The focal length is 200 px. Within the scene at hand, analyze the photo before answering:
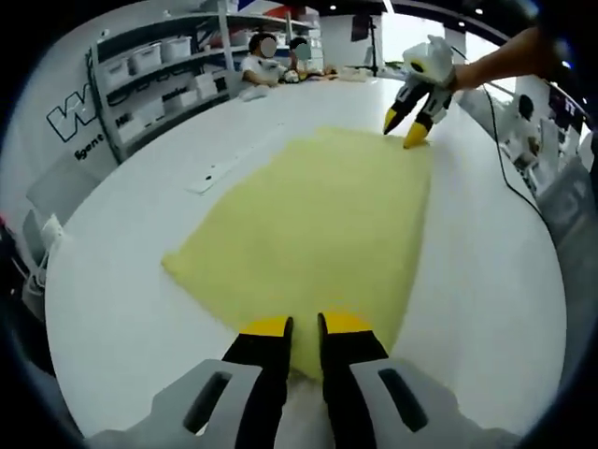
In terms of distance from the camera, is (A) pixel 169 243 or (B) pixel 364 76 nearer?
(A) pixel 169 243

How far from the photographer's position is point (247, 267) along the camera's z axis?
15.8 centimetres

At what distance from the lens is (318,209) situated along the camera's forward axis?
0.20m

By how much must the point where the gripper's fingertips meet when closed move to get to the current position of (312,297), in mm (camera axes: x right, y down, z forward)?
(9, 2, 10)

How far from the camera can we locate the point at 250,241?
17.7cm

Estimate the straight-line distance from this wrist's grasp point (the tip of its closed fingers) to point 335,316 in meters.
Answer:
0.03

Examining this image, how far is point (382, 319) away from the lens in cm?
11.8

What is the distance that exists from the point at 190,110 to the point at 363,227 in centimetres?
260.4

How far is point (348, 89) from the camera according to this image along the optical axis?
755mm

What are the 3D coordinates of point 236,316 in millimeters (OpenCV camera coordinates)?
(-49, 69, 131)

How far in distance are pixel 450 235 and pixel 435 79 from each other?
229 mm

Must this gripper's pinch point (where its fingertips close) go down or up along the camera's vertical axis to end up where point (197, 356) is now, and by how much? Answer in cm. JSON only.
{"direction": "down", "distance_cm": 5.0}

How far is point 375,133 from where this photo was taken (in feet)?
1.08

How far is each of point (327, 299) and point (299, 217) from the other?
88 millimetres

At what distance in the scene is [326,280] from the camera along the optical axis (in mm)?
143

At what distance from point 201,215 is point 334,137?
25.3 centimetres

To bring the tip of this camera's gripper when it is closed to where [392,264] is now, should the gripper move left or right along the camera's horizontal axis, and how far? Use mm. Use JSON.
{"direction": "right", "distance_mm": 75}

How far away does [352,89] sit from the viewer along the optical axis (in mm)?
756

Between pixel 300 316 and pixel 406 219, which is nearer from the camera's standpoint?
pixel 300 316

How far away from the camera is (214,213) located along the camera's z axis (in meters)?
0.21

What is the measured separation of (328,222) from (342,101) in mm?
553

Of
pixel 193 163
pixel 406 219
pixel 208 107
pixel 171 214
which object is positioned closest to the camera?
pixel 406 219

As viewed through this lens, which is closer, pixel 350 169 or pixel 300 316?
pixel 300 316

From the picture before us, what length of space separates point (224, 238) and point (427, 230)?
0.664ft

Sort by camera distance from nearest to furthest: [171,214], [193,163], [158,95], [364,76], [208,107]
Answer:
[171,214] → [193,163] → [364,76] → [158,95] → [208,107]

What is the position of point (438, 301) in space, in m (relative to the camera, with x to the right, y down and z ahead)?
(0.108, 0.062, 0.122)

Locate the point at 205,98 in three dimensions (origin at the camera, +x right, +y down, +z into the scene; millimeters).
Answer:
(-1067, -1365, 1657)
